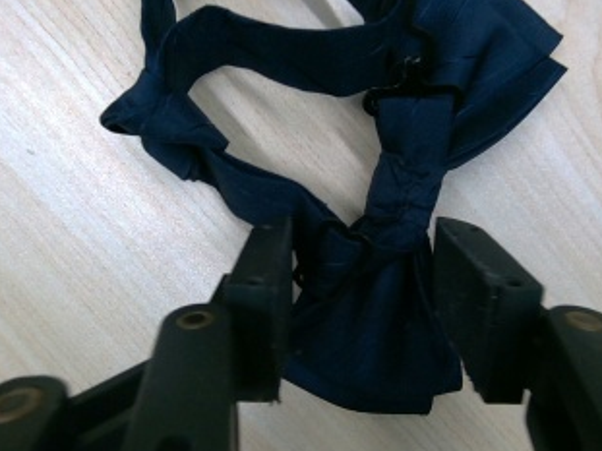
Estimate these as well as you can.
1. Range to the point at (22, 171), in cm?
about 11.7 centimeters
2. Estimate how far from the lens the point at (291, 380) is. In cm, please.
about 9.9 centimeters
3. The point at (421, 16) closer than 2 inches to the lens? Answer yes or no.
no
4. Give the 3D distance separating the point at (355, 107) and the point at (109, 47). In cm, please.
about 6.7 centimeters
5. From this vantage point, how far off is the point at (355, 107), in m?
about 0.114 meters
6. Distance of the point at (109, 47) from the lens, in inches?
about 4.5 inches
